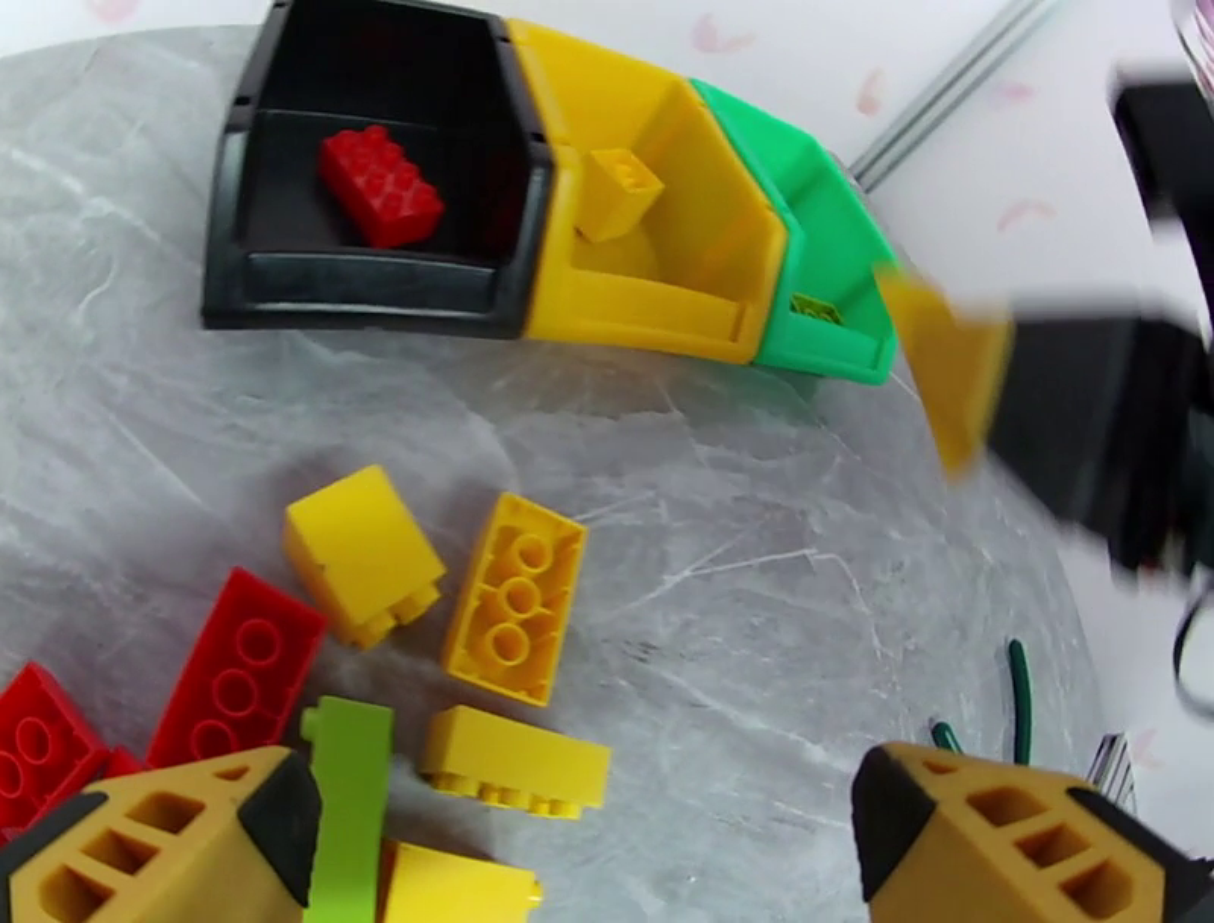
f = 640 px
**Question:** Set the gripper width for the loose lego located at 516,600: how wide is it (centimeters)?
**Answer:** about 3.5 centimeters

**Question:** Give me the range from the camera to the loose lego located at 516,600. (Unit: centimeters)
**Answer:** about 20.3 centimeters

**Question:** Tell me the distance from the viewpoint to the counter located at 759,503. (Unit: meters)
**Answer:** about 0.299 meters

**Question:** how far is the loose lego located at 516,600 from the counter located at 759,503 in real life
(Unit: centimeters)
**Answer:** about 14.5 centimeters

